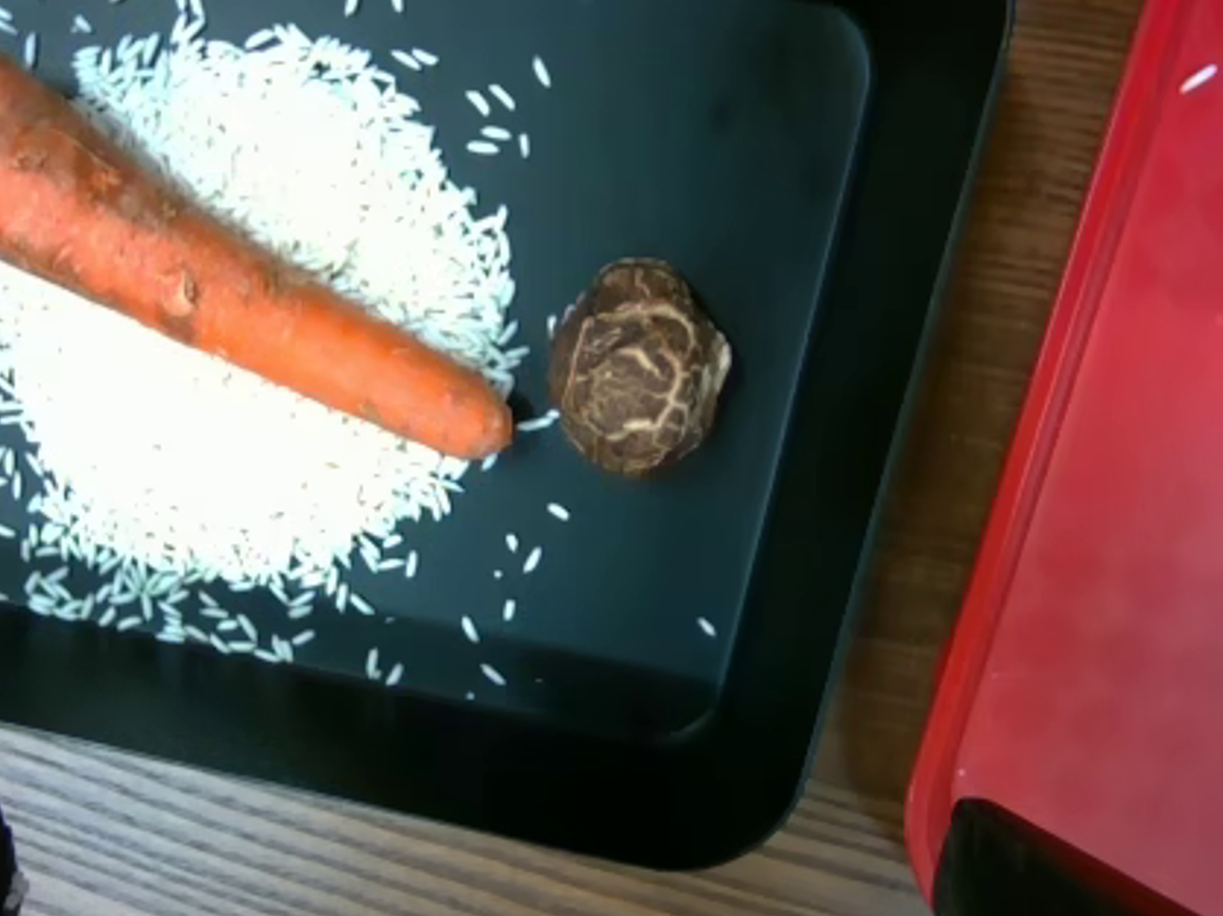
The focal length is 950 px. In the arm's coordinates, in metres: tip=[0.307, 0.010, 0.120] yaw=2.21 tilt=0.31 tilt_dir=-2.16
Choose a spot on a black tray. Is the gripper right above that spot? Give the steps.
Black tray: at (849, 159)
Going straight down, the gripper lands at: (538, 568)
Gap right in the picture ≈ 0.063 m
Gap up in the picture ≈ 0.090 m
Picture right, in the arm's axes = (cos(yaw), sin(yaw)) = (cos(2.21), sin(2.21)) = (-0.597, 0.803)
Picture up, in the arm's axes = (-sin(yaw), cos(yaw)) = (-0.803, -0.597)
Move = gap right * picture right + gap up * picture up = 0.063 * (-0.597, 0.803) + 0.090 * (-0.803, -0.597) = (-0.110, -0.003) m
New position = tip + move = (0.307, 0.010) + (-0.110, -0.003) = (0.197, 0.007) m
Distance to move = sqrt((-0.110)^2 + (-0.003)^2) = 0.110 m
Lined up (within 0.02 m)? 0.110 >= 0.02, so no
